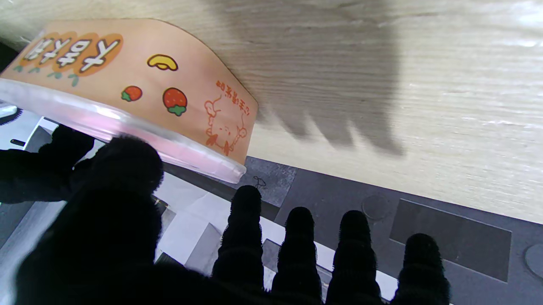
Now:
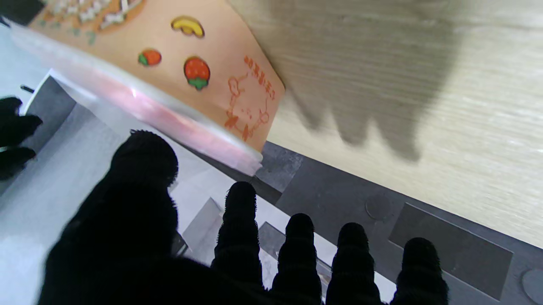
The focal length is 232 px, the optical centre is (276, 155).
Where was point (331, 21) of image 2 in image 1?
[280, 34]
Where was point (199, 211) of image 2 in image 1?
[199, 238]
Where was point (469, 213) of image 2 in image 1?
[459, 198]
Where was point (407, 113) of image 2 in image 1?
[369, 107]
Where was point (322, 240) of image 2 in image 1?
[322, 247]
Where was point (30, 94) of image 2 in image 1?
[21, 146]
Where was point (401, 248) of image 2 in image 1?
[402, 245]
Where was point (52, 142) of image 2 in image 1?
hidden
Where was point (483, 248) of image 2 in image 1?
[483, 233]
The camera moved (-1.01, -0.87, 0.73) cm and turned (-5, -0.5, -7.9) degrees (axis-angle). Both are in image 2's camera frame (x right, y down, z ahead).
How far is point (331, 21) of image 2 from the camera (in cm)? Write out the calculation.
Match in image 1: (280, 34)
Lens distortion: small
Corrected for the turn = (280, 34) rotated by (5, 0.5, 7.9) degrees = (301, 9)
Shift in x = 301 - 331 = -30 px
Pixels from centre = 301 - 276 = 25 px
Depth = (focal length · move right - pixels from centre · move ahead) / shift = (232 · (-1.01) - 25 · 0.73) / (-30) = (-234.32 - 18.25) / (-30) = -252.57 / (-30) = 8.4 cm
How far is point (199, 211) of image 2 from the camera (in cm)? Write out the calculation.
Match in image 1: (199, 238)
Lens distortion: small
Corrected for the turn = (199, 238) rotated by (5, 0.5, 7.9) degrees = (194, 205)
Shift in y = 205 - 211 = -6 px, too small to triangulate
Depth by eye ≈ 40.7 cm
